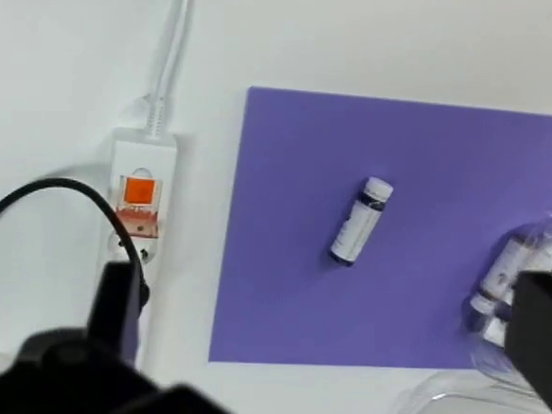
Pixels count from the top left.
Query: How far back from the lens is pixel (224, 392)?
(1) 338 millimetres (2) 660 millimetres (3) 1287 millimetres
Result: 2
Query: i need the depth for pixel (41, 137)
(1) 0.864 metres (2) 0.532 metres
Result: 2
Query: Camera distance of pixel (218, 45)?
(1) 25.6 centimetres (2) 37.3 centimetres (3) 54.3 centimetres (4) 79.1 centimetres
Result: 3
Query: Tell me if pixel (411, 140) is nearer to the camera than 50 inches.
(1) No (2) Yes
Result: 2
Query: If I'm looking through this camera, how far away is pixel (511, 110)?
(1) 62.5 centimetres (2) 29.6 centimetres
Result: 1
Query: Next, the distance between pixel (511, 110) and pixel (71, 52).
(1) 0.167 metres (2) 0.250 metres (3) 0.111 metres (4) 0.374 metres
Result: 4
